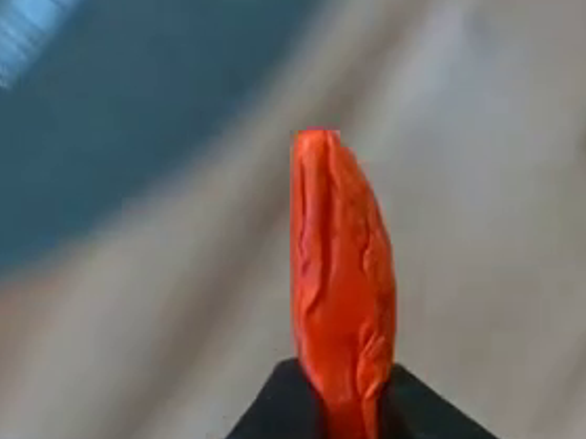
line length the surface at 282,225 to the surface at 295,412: 11 centimetres
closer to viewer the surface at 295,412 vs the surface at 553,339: the surface at 295,412
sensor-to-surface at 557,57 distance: 19 centimetres
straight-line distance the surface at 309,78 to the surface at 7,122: 9 centimetres
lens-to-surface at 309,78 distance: 20 centimetres
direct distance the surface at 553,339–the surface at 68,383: 14 centimetres
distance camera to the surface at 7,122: 20 centimetres
